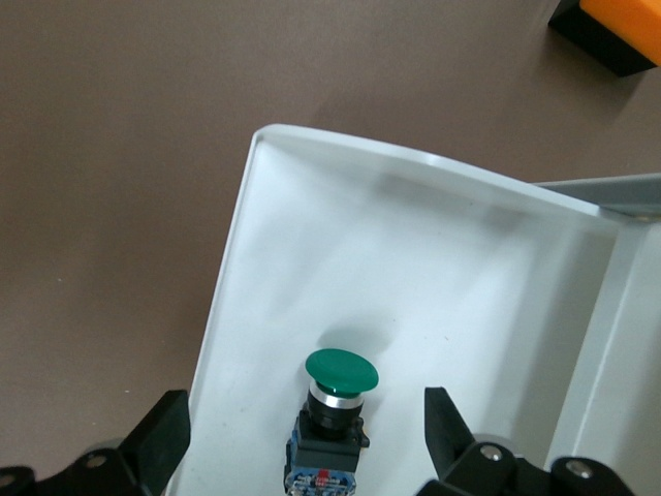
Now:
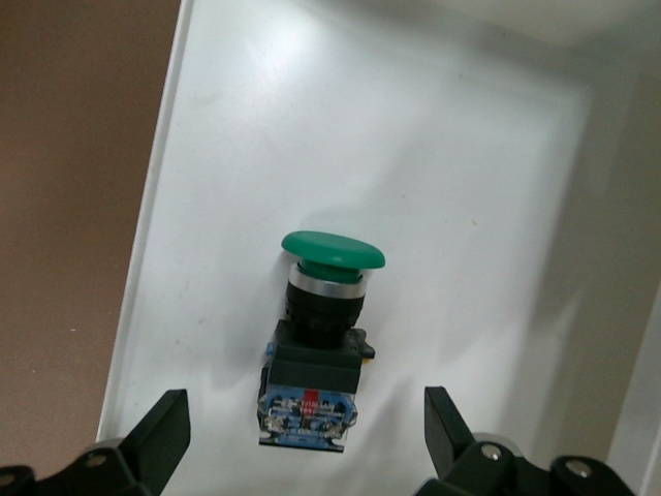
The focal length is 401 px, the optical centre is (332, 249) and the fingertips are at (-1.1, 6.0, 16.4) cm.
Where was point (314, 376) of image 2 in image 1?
[326, 460]
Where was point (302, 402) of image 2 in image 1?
[317, 478]
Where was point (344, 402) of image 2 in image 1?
[347, 478]
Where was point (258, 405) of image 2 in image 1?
[285, 478]
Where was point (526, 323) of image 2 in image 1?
[485, 409]
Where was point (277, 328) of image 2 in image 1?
[298, 416]
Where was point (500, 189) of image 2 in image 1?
[466, 313]
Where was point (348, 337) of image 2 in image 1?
[350, 429]
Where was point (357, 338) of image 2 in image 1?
[357, 427]
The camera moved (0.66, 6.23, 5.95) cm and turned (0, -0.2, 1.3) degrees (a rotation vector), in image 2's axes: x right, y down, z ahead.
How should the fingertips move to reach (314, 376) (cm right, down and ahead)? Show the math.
In image 1: (326, 460)
Lens distortion: small
With the camera's turn undone = (326, 460) rotated by (0, 0.2, -1.3) degrees = (332, 460)
Shift in y = 460 - 376 = 84 px
Pixels from centre = 460 - 249 = 211 px
Depth = (focal length * move down - pixels from centre * move ahead) / shift = (401 * 6.23 - 211 * 5.95) / 84 = (2498.23 - 1255.45) / 84 = 1242.78 / 84 = 14.8 cm
Right of the camera = (x - centre x) * depth / focal length = (314 - 332) * 14.8 / 401 = -0.7 cm
Down from the camera = (y - centre y) * depth / focal length = (376 - 249) * 14.8 / 401 = 4.7 cm
From the fingertips = (right, down, depth) - fingertips = (-0.7, 4.7, 14.8) - (-1.1, 6.0, 16.4) = (0.4, -1.3, -1.6) cm
If I closed now, would that point be between the fingertips? maybe
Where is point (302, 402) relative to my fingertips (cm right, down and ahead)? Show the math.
In image 1: (317, 478)
Lens distortion: small
With the camera's turn undone = (317, 478) rotated by (0, 0.2, -1.3) degrees = (324, 478)
Shift in y = 478 - 402 = 76 px
Pixels from centre = 478 - 249 = 229 px
Depth = (focal length * move down - pixels from centre * move ahead) / shift = (401 * 6.23 - 229 * 5.95) / 76 = (2498.23 - 1362.55) / 76 = 1135.68 / 76 = 14.9 cm
Right of the camera = (x - centre x) * depth / focal length = (302 - 332) * 14.9 / 401 = -1.1 cm
Down from the camera = (y - centre y) * depth / focal length = (402 - 249) * 14.9 / 401 = 5.7 cm
From the fingertips = (right, down, depth) - fingertips = (-1.1, 5.7, 14.9) - (-1.1, 6.0, 16.4) = (0.0, -0.3, -1.5) cm
If I closed now, would that point be between the fingertips? yes
